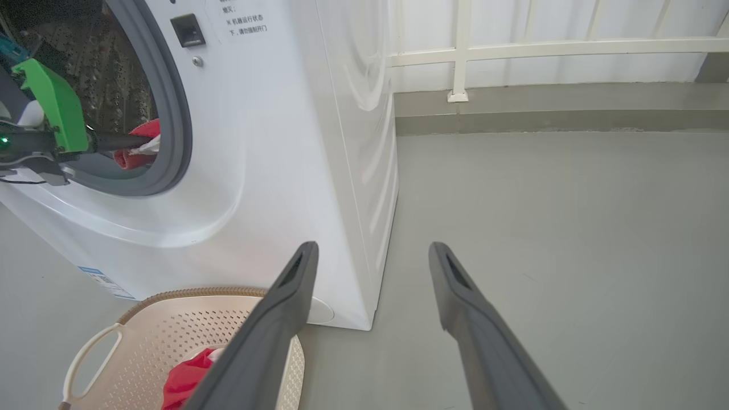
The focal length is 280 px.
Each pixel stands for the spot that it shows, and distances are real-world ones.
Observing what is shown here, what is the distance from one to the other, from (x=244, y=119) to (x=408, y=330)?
0.40 meters

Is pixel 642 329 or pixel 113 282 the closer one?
pixel 642 329

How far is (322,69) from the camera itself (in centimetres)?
21.5

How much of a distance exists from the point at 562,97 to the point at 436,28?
476 millimetres

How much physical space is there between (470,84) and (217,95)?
1.01 m

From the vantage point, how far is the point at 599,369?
369 millimetres

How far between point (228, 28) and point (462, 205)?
61.1 cm

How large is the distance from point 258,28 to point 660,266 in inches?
27.87

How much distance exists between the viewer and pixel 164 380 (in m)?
0.42

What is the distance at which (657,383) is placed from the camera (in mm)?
342

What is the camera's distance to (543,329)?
0.42 metres

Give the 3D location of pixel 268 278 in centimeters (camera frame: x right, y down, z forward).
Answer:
(-12.7, 10.5, 37.9)

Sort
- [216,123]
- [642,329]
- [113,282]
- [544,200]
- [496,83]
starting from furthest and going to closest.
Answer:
1. [496,83]
2. [544,200]
3. [113,282]
4. [642,329]
5. [216,123]

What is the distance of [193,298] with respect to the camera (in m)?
0.41

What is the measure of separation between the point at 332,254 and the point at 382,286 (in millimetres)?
241

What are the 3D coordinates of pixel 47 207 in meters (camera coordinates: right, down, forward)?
(-0.458, 0.010, 0.385)

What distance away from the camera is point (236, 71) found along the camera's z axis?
0.655ft

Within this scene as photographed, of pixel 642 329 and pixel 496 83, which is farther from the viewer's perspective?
pixel 496 83

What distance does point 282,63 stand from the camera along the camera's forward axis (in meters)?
0.19

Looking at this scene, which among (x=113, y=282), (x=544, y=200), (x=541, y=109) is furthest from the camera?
(x=541, y=109)

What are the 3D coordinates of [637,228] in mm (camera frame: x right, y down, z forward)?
(567, 55, 546)

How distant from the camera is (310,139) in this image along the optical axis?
8.80 inches

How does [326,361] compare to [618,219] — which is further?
[618,219]
